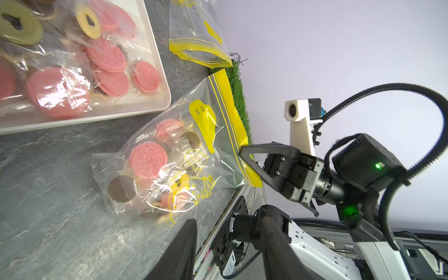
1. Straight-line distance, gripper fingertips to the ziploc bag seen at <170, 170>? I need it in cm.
10.7cm, roughly.
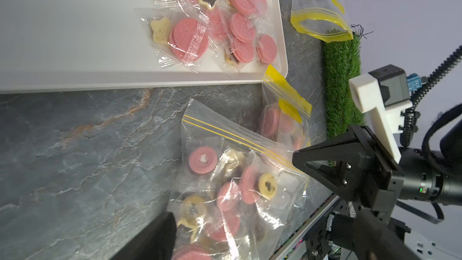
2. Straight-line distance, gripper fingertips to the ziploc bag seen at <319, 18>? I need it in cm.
41.1cm, roughly.
